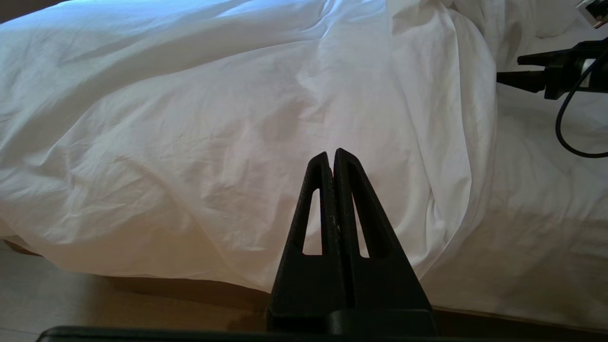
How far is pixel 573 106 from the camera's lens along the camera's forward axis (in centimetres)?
53.9

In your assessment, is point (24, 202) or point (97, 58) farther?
point (97, 58)

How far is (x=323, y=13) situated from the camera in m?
0.692

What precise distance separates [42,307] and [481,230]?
1001 mm

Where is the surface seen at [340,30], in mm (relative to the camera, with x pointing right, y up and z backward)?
(67, 264, -561)

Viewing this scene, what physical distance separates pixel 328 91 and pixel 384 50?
0.116m

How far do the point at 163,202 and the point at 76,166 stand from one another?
12.4 cm

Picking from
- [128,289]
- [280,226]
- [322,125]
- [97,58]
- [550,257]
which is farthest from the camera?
[128,289]

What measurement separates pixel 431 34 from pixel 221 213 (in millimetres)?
326

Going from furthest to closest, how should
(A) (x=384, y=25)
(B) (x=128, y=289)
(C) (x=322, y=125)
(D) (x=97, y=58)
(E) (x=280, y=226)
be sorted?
1. (B) (x=128, y=289)
2. (A) (x=384, y=25)
3. (D) (x=97, y=58)
4. (C) (x=322, y=125)
5. (E) (x=280, y=226)

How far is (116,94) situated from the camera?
41.1 centimetres

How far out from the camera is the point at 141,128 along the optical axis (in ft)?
1.242

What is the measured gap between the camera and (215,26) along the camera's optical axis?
1.780 ft

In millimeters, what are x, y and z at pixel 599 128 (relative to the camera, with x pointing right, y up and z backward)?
(472, 74, -486)

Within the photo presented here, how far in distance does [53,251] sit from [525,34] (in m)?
0.754

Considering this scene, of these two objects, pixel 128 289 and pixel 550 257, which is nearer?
pixel 550 257

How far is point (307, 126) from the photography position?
0.386 m

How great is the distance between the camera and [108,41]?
0.497 metres

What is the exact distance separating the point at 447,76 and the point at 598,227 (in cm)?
28.4

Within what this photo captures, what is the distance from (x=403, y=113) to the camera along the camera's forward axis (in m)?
0.360

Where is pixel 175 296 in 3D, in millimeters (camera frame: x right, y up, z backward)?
(-332, -312, -790)

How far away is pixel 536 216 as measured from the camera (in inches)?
15.46
